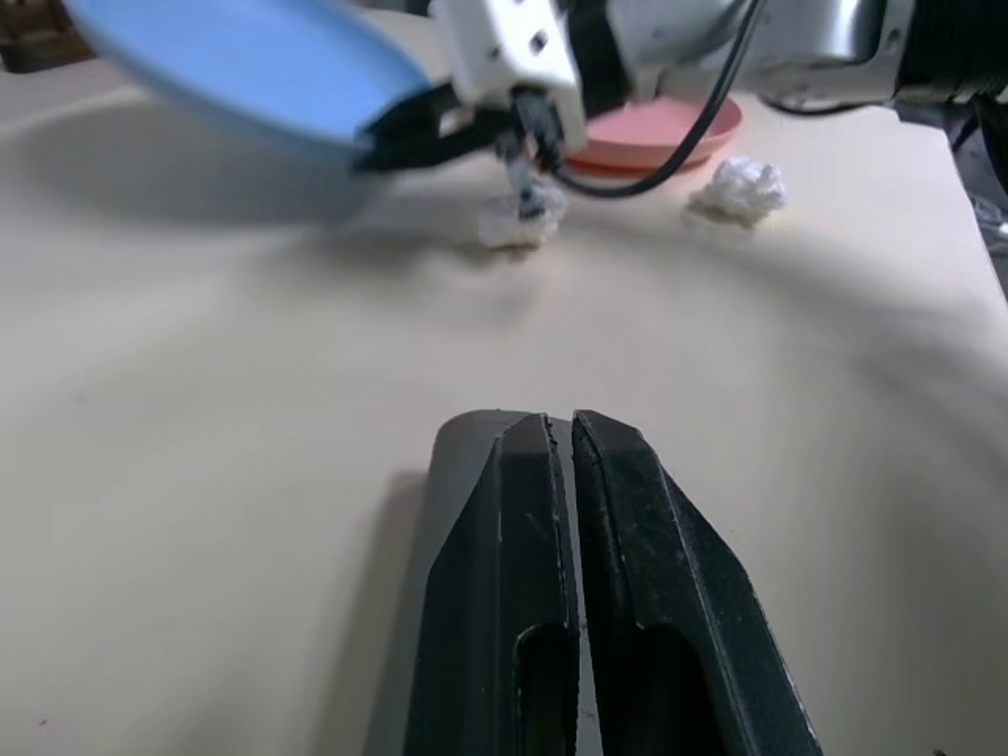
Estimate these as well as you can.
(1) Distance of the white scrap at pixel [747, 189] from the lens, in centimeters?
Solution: 35.7 cm.
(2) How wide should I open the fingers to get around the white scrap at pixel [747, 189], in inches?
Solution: 1.7 in.
